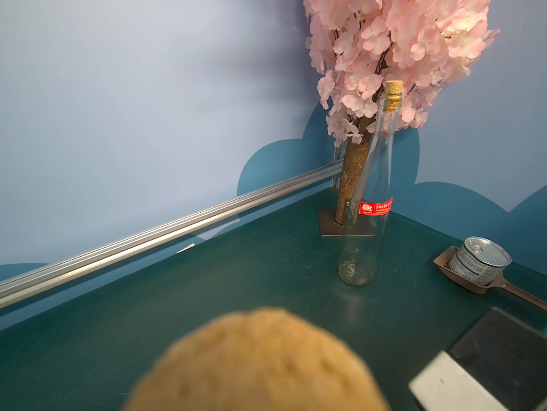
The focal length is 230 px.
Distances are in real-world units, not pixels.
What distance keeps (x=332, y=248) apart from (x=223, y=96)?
1.373ft

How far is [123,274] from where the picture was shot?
509mm

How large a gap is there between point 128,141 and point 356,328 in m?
0.531

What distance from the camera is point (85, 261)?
1.425 ft

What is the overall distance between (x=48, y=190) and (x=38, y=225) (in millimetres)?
63

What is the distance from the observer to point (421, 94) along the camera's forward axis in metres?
0.513

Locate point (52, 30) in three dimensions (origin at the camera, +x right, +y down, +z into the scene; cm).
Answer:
(-31.9, -23.6, 35.6)

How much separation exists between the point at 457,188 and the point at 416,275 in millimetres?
285

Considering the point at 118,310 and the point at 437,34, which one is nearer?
the point at 437,34

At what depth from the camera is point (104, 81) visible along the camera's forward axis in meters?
0.407

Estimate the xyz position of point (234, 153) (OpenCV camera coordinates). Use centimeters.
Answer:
(-10.0, -12.1, 60.0)

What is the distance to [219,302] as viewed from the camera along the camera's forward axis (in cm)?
43.5

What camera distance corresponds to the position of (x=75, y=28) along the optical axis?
0.370 metres

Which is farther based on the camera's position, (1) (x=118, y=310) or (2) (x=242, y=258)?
(2) (x=242, y=258)

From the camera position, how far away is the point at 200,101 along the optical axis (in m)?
0.510

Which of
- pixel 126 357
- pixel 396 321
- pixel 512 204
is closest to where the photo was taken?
pixel 126 357

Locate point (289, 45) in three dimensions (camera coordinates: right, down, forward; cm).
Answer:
(3.9, -36.3, 59.0)

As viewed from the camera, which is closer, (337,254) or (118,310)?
(118,310)

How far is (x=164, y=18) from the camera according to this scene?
0.429m

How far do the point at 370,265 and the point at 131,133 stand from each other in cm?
52.2

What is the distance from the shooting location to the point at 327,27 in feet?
1.385

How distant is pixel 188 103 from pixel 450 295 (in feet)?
2.104

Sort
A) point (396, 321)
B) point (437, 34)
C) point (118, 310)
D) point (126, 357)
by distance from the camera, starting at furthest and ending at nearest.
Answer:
point (118, 310)
point (396, 321)
point (126, 357)
point (437, 34)
